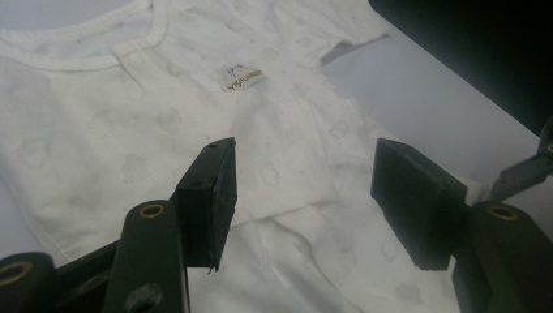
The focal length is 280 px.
Verify: the spot at pixel (358, 161) has smaller depth from the camera than the white baby romper at (197, 131).
no
Verify: the spot at pixel (296, 230) has smaller depth from the camera than the spot at pixel (339, 118).
yes
Verify: the spot at pixel (419, 80) has smaller depth from the camera than the spot at pixel (90, 132).
no
From the camera, how far is the spot at pixel (119, 46) (inches)? Number only.
7.8
How far away from the viewer does the spot at pixel (350, 241) sit (inches)? Number only.
7.3
